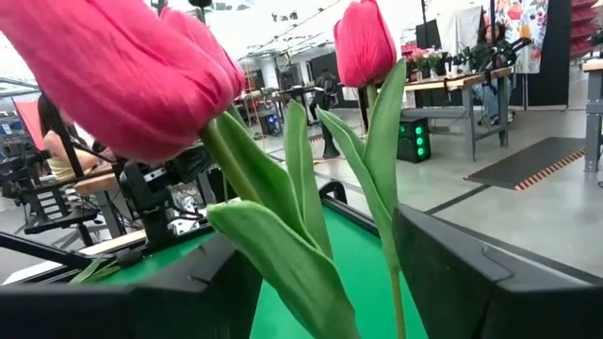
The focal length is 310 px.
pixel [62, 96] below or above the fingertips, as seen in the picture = above
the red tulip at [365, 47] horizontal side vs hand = right
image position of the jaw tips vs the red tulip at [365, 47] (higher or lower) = lower
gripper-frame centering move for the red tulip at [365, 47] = right by 2 centimetres / up by 6 centimetres
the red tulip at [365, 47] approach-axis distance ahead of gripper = 7 centimetres
